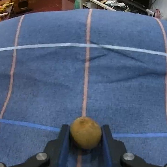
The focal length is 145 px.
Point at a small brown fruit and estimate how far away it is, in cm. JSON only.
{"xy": [86, 136], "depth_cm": 10.4}
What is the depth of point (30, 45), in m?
0.154
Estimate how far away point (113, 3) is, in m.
1.361
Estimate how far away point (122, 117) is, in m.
0.134
